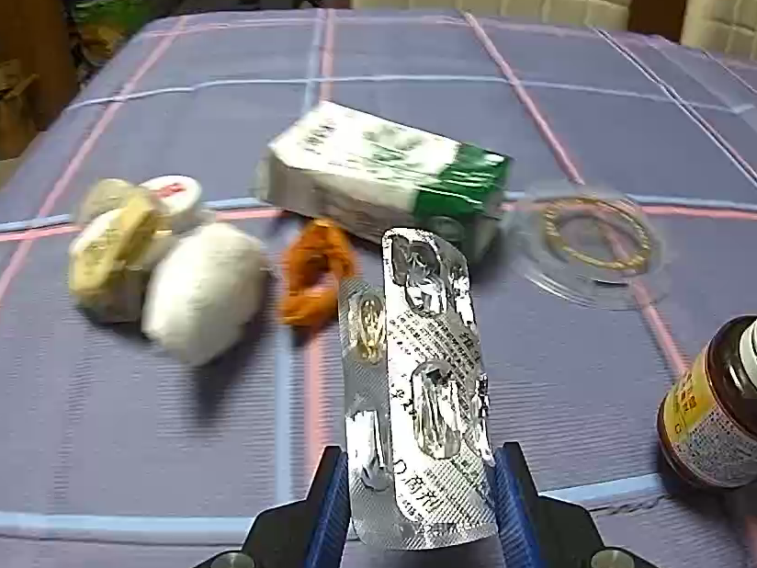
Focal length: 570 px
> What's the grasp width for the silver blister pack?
1.2 in
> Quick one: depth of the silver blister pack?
4.2 in
